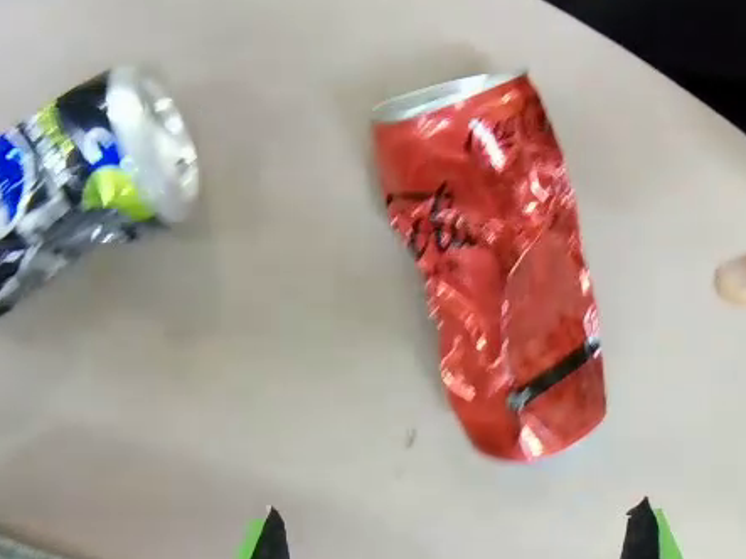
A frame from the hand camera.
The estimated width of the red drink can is 52 millimetres.
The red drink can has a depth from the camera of 180 millimetres.
